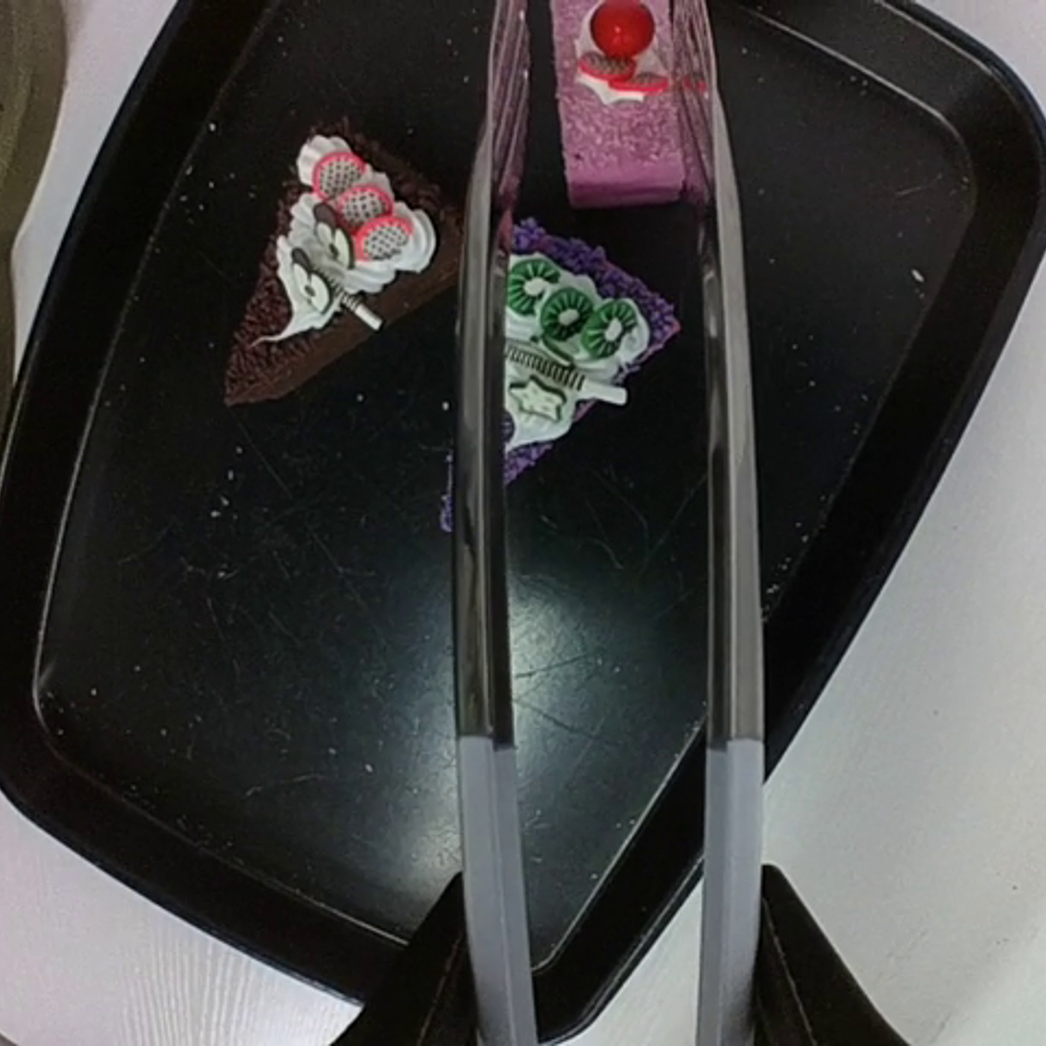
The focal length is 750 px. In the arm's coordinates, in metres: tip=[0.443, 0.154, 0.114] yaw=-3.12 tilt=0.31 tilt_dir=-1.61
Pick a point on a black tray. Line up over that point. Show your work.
Black tray: pixel (210, 643)
Going straight down, the gripper lands at: (610, 649)
Offset right in the image ≈ -0.124 m
Offset up in the image ≈ 0.001 m
Image right, in the arm's axes = (cos(yaw), sin(yaw)) = (cos(-3.12), sin(-3.12)) = (-1.000, -0.022)
Image up, in the arm's axes = (-sin(yaw), cos(yaw)) = (0.022, -1.000)
Move = offset right × image right + offset up × image up = -0.124 × (-1.000, -0.022) + 0.001 × (0.022, -1.000) = (0.124, 0.002) m
Target = tip + move = (0.443, 0.154) + (0.124, 0.002) = (0.567, 0.156) m
Length of the move = √(0.124² + 0.002²) = 0.124 m
Lined up before moving (within 0.02 m)? 0.124 ≥ 0.02, so no
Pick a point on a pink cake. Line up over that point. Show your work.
Pink cake: pixel (622, 142)
Going straight down, the gripper lands at: (610, 649)
Offset right in the image ≈ 0.005 m
Offset up in the image ≈ 0.125 m
Image right, in the arm's axes = (cos(yaw), sin(yaw)) = (cos(-3.12), sin(-3.12)) = (-1.000, -0.022)
Image up, in the arm's axes = (-sin(yaw), cos(yaw)) = (0.022, -1.000)
Move = offset right × image right + offset up × image up = 0.005 × (-1.000, -0.022) + 0.125 × (0.022, -1.000) = (-0.002, -0.125) m
Target = tip + move = (0.443, 0.154) + (-0.002, -0.125) = (0.441, 0.029) m
Length of the move = √((-0.002)² + (-0.125)²) = 0.125 m
Lined up before moving (within 0.02 m)? 0.125 ≥ 0.02, so no
